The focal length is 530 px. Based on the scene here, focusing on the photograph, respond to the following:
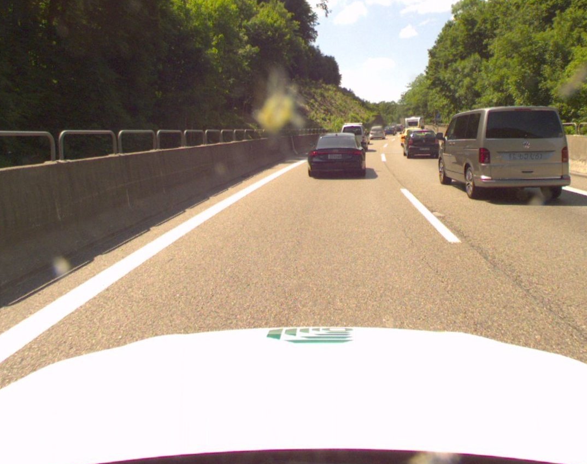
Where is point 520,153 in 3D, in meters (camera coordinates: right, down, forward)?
(4.26, -1.46, 9.76)

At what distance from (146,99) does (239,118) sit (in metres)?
35.3

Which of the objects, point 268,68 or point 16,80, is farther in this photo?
point 268,68

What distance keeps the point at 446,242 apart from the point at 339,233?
5.10 feet

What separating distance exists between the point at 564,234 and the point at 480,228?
1.12 metres

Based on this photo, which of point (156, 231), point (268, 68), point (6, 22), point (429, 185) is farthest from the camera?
point (268, 68)

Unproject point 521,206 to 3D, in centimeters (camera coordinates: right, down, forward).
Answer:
(405, -46, 944)

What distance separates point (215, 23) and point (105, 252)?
5364cm

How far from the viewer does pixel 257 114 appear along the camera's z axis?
74.3 m

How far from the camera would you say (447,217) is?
8.85 meters

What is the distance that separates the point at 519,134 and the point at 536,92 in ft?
113

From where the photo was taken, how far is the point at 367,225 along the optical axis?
8302 millimetres

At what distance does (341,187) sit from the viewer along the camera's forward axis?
1369cm

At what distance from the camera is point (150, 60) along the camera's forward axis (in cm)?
4135

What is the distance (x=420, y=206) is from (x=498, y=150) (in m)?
1.88

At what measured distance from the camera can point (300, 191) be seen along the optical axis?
43.5 ft

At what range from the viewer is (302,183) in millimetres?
15118

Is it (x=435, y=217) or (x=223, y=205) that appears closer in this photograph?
(x=435, y=217)

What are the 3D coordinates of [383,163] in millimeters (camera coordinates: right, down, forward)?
(3930, -3001, 22982)

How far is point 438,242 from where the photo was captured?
22.8 feet

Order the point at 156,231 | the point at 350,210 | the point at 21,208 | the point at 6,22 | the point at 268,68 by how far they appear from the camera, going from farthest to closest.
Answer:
the point at 268,68
the point at 6,22
the point at 350,210
the point at 156,231
the point at 21,208

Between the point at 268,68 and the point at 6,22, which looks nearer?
the point at 6,22

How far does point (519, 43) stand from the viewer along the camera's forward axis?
38321 mm
